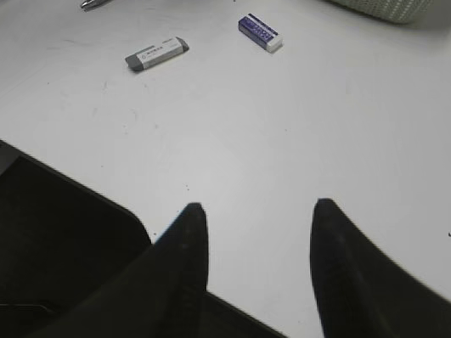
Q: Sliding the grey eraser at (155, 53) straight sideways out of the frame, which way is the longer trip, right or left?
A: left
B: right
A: B
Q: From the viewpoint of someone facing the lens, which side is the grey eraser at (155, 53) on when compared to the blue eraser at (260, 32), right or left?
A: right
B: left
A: A
